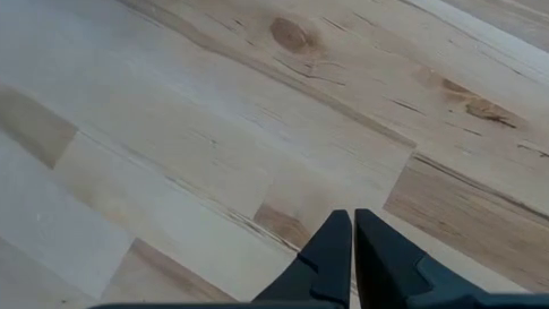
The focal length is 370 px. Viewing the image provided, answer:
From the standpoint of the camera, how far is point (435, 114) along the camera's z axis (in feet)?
0.695

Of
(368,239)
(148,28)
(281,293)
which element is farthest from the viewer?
(148,28)

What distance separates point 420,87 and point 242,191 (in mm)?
125

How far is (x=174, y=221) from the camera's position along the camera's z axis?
229mm

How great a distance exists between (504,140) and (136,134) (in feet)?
0.736

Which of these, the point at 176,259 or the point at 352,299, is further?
the point at 176,259

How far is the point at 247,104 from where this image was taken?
0.233m

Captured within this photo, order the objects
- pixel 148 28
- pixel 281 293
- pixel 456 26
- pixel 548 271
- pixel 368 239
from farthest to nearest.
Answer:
pixel 148 28 → pixel 456 26 → pixel 548 271 → pixel 368 239 → pixel 281 293

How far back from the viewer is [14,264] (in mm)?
242

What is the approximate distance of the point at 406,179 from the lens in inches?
8.24

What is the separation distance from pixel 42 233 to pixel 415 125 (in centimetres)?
23.8

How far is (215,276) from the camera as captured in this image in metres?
0.220

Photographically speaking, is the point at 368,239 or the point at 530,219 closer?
the point at 368,239

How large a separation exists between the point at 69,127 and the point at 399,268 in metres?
0.242

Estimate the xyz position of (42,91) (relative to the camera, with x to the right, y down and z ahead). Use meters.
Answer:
(-0.149, -0.041, 0.257)

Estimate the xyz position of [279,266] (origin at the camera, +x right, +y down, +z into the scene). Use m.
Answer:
(0.003, 0.065, 0.215)

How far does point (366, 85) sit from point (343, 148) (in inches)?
1.64

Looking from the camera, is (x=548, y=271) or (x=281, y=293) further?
(x=548, y=271)

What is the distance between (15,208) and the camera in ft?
0.813

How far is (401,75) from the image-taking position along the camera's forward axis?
219 millimetres

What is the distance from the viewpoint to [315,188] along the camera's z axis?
218mm

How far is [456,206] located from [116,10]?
25.0 centimetres

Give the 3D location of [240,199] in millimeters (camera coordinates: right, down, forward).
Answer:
(-19, 27, 224)
